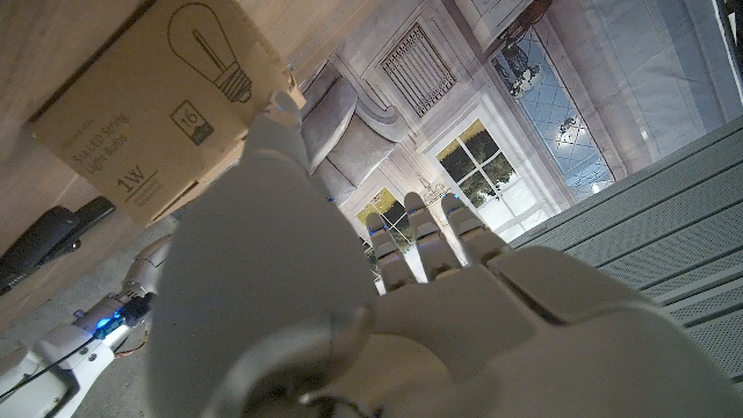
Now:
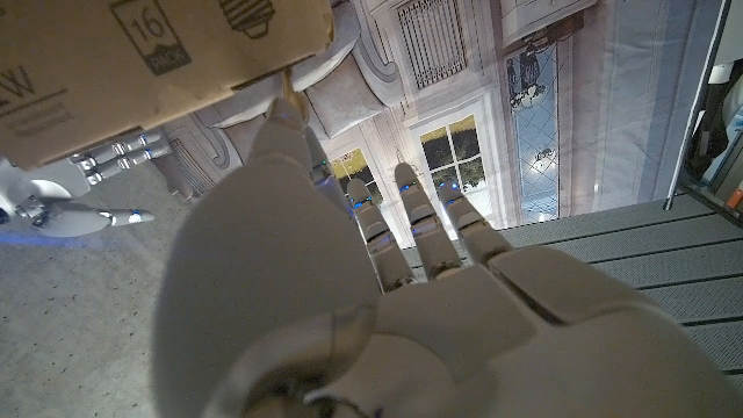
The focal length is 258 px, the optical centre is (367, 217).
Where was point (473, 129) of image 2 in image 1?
[483, 130]
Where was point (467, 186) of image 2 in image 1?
[499, 184]
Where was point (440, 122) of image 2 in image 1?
[450, 136]
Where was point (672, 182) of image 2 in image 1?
[741, 95]
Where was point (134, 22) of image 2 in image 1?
[182, 120]
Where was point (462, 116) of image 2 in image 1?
[468, 123]
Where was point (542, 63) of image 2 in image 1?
[526, 47]
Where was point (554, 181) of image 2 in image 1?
[591, 146]
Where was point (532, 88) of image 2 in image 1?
[526, 73]
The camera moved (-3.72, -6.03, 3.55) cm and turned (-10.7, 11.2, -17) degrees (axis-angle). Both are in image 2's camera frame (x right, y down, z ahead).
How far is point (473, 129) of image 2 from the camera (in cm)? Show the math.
Match in image 1: (483, 130)
Lens distortion: small, but non-square pixels can throw off triangulation
Depth by eye ≈ 78.8 cm
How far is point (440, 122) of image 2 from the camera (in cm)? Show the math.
Match in image 1: (450, 136)
Lens distortion: small, but non-square pixels can throw off triangulation
Depth by eye ≈ 78.1 cm
